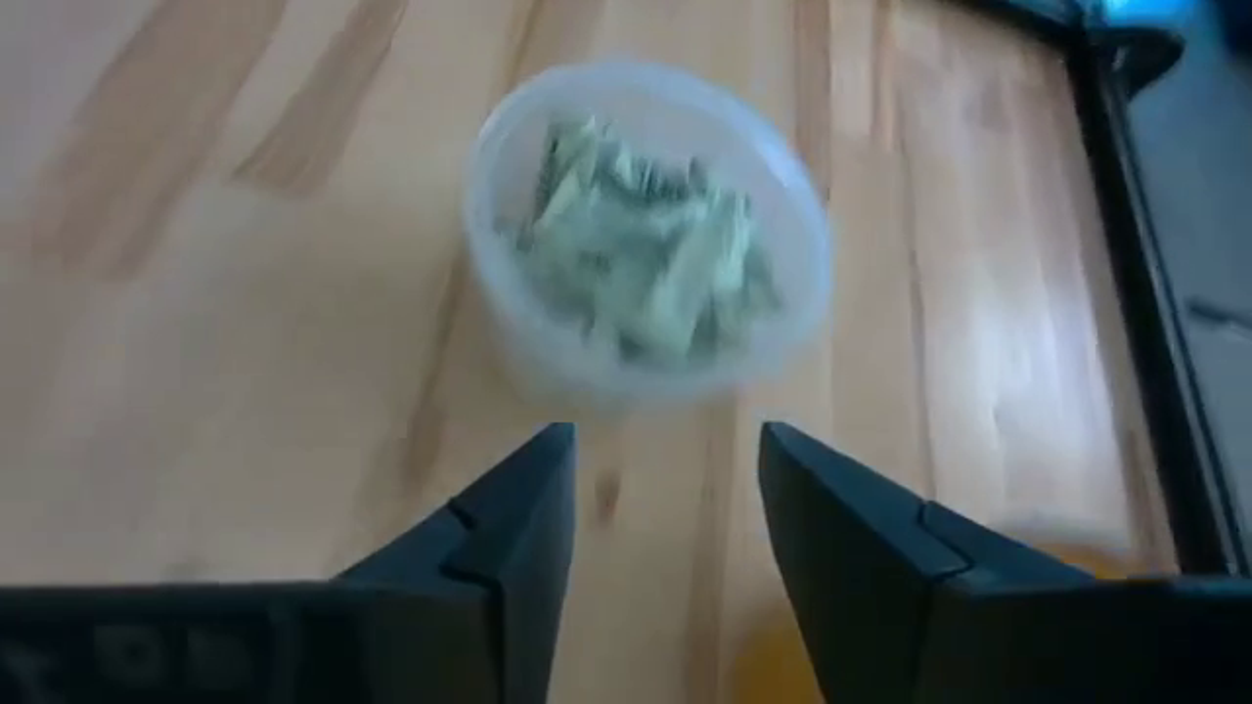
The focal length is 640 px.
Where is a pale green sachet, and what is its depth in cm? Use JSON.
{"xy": [646, 263], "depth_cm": 16.6}
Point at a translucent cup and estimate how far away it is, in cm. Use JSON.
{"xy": [675, 116], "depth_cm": 20.2}
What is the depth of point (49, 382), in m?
0.19
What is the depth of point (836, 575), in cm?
7.7
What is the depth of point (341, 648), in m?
0.04
